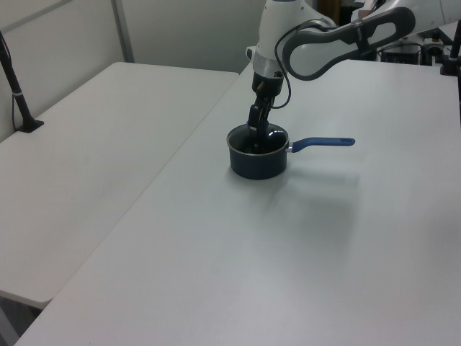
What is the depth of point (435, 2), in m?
0.816
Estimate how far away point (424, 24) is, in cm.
84.2
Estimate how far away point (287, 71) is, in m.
1.044
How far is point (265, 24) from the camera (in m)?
0.969
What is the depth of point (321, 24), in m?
0.937
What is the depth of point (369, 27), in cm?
83.9
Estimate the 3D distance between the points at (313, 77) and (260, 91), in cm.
17.9
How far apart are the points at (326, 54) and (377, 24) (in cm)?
10.6
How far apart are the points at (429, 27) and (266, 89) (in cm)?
37.2
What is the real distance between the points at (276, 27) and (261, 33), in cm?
4.7
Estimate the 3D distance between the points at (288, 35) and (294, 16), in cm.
4.3
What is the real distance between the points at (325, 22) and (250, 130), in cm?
32.3
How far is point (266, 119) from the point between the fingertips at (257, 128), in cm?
3.9
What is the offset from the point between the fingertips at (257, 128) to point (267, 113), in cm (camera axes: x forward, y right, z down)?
0.3, 2.7, -4.1
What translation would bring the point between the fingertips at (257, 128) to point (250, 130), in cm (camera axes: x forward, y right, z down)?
-4.7, -2.1, 1.0
